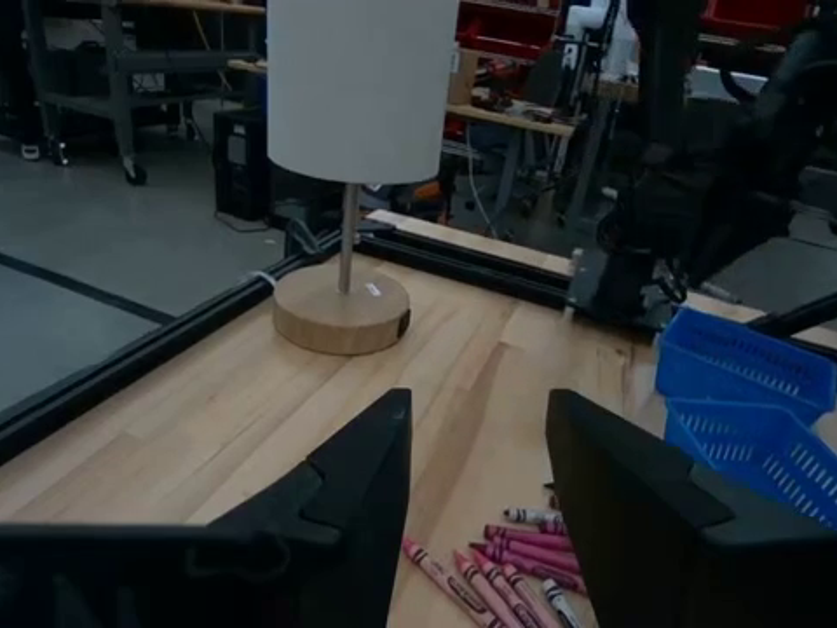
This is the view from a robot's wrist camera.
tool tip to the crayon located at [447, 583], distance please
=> Approx. 268 millimeters
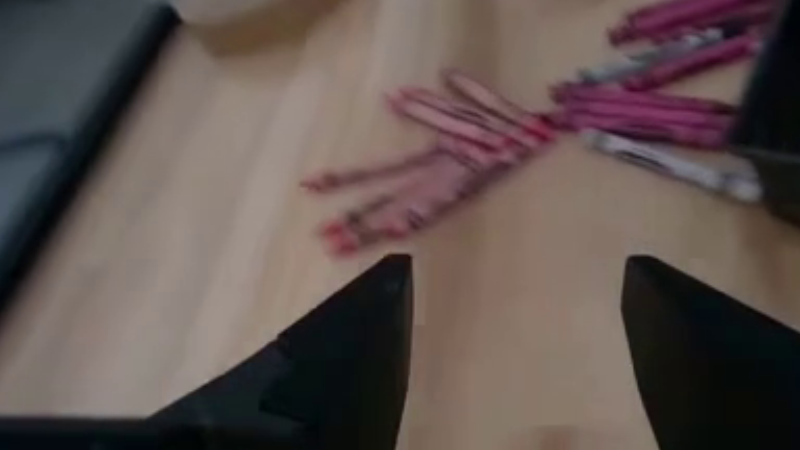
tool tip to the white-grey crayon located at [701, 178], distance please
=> Approx. 194 millimeters
